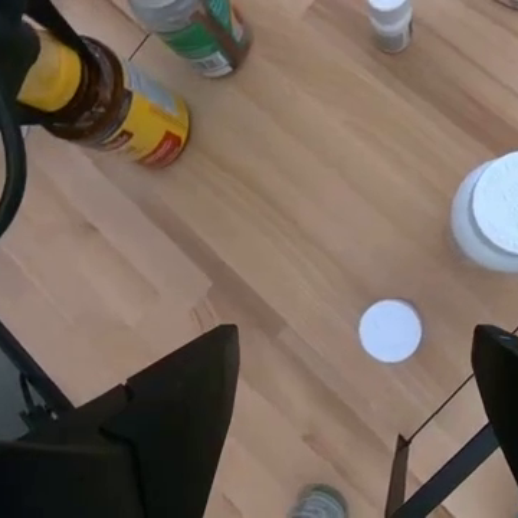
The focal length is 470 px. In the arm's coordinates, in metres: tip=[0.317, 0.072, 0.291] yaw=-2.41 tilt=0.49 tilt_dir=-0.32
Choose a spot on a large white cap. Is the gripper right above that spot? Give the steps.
Large white cap: at (389, 323)
Spot straight below the gripper: (413, 312)
Offset right in the image ~ -0.014 m
Offset up in the image ~ -0.007 m
Image right, in the arm's axes = (cos(yaw), sin(yaw)) = (cos(-2.41), sin(-2.41)) = (-0.744, -0.668)
Image up, in the arm's axes = (-sin(yaw), cos(yaw)) = (0.668, -0.744)
Move = offset right * image right + offset up * image up = -0.014 * (-0.744, -0.668) + (-0.007) * (0.668, -0.744) = (0.006, 0.015) m
Target = tip + move = (0.317, 0.072) + (0.006, 0.015) = (0.323, 0.087) m
Length of the move = sqrt(0.006**2 + 0.015**2) = 0.016 m
Lined up (within 0.02 m)? 0.016 < 0.02, so yes
